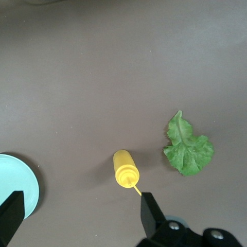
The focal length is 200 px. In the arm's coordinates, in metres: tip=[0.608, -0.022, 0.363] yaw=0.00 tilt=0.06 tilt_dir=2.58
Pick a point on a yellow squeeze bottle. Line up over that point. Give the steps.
Yellow squeeze bottle: at (126, 169)
Going straight down, the gripper lands at: (99, 135)
Offset right in the image ≈ 0.058 m
Offset up in the image ≈ -0.048 m
Image right, in the arm's axes = (cos(yaw), sin(yaw)) = (cos(0.00), sin(0.00)) = (1.000, 0.000)
Image up, in the arm's axes = (-sin(yaw), cos(yaw)) = (0.000, 1.000)
Move = offset right * image right + offset up * image up = 0.058 * (1.000, 0.000) + (-0.048) * (0.000, 1.000) = (0.058, -0.048) m
Goal = tip + move = (0.608, -0.022) + (0.058, -0.048) = (0.666, -0.070) m
Distance to move = sqrt(0.058^2 + (-0.048)^2) = 0.075 m
Lined up to begin with (within 0.02 m)? 0.075 >= 0.02, so no
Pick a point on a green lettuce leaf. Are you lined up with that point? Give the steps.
Green lettuce leaf: at (187, 146)
Going straight down, the gripper lands at: (99, 135)
Offset right in the image ≈ 0.228 m
Offset up in the image ≈ -0.031 m
Image right, in the arm's axes = (cos(yaw), sin(yaw)) = (cos(0.00), sin(0.00)) = (1.000, 0.000)
Image up, in the arm's axes = (-sin(yaw), cos(yaw)) = (0.000, 1.000)
Move = offset right * image right + offset up * image up = 0.228 * (1.000, 0.000) + (-0.031) * (0.000, 1.000) = (0.228, -0.031) m
Goal = tip + move = (0.608, -0.022) + (0.228, -0.031) = (0.836, -0.053) m
Distance to move = sqrt(0.228^2 + (-0.031)^2) = 0.230 m
Lined up (within 0.02 m)? 0.230 >= 0.02, so no
